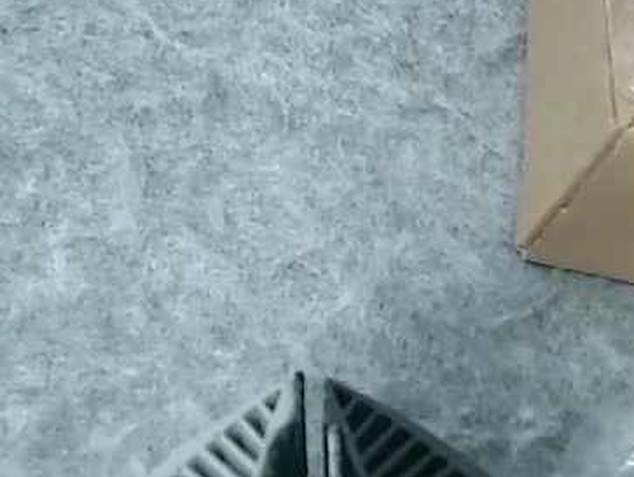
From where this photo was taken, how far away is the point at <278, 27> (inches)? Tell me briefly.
8.7 inches from the camera.
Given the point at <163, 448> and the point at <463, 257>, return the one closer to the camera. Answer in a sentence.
The point at <163, 448> is in front.
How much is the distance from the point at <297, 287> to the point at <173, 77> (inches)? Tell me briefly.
Estimated: 2.6 inches.
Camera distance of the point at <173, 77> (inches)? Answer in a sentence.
I'd estimate 8.2 inches.
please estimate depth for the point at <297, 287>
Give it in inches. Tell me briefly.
Maybe 7.1 inches.
